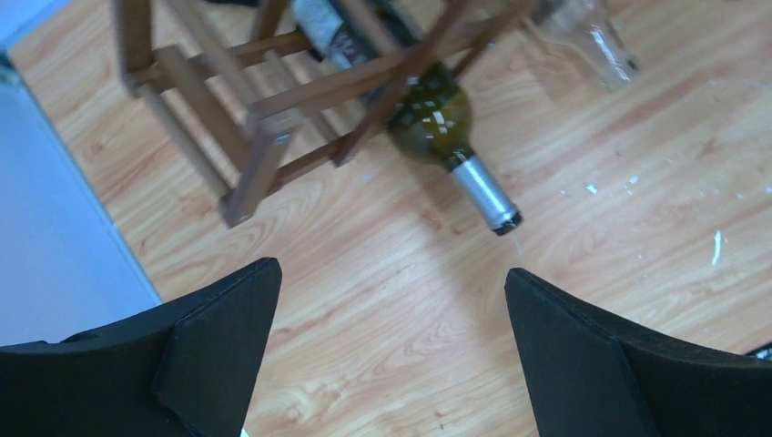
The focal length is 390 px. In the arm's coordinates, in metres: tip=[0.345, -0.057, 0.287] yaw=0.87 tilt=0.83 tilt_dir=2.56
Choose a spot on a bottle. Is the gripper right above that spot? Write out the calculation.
Bottle: at (430, 120)
Going straight down, the gripper lands at: (426, 227)
Offset right in the image ≈ 0.006 m
Offset up in the image ≈ 0.091 m
Image right, in the arm's axes = (cos(yaw), sin(yaw)) = (cos(0.87), sin(0.87)) = (0.645, 0.764)
Image up, in the arm's axes = (-sin(yaw), cos(yaw)) = (-0.764, 0.645)
Move = offset right × image right + offset up × image up = 0.006 × (0.645, 0.764) + 0.091 × (-0.764, 0.645) = (-0.066, 0.063) m
Target = tip + move = (0.345, -0.057) + (-0.066, 0.063) = (0.279, 0.006) m
Length of the move = √((-0.066)² + 0.063²) = 0.091 m
Lined up (within 0.02 m)? 0.091 ≥ 0.02, so no
